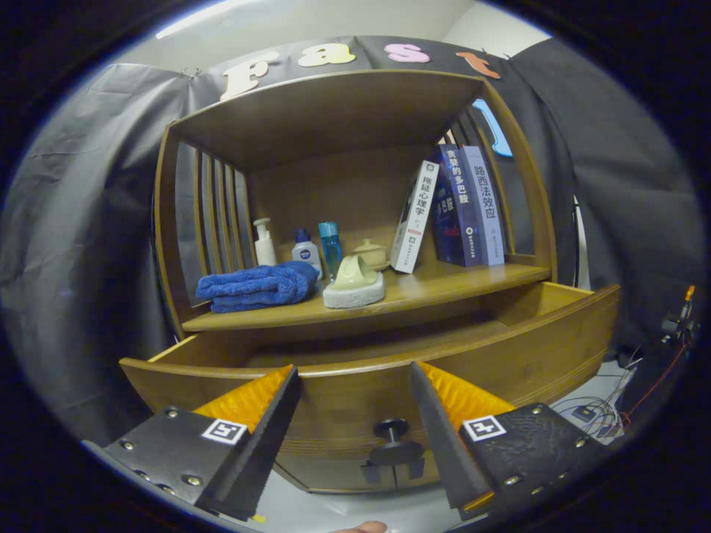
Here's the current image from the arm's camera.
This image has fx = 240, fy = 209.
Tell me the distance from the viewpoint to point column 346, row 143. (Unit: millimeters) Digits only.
530

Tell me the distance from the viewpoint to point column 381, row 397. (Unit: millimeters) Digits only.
144

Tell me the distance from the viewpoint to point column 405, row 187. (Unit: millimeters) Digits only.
601

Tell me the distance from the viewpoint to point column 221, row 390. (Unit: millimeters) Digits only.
152

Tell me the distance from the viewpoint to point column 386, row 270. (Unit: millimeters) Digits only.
518

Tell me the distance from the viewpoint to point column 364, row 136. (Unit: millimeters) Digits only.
502

